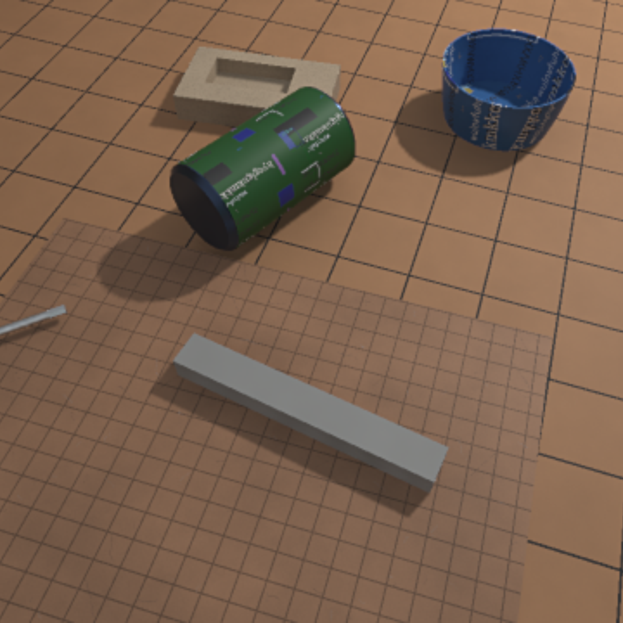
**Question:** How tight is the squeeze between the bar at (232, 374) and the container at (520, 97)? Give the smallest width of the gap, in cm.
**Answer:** 25.9

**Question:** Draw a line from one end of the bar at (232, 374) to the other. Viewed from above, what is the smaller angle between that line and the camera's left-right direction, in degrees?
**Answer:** 28

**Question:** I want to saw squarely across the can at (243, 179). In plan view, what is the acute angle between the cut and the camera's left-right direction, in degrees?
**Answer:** 46

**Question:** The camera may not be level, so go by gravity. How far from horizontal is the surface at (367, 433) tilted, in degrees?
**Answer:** 0

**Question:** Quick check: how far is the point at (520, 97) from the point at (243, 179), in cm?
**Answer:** 28.2

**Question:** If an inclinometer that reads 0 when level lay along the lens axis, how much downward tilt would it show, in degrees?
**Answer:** 55

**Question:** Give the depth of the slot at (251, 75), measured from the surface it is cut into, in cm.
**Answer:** 1.3

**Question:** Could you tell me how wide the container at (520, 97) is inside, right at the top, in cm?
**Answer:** 10.2

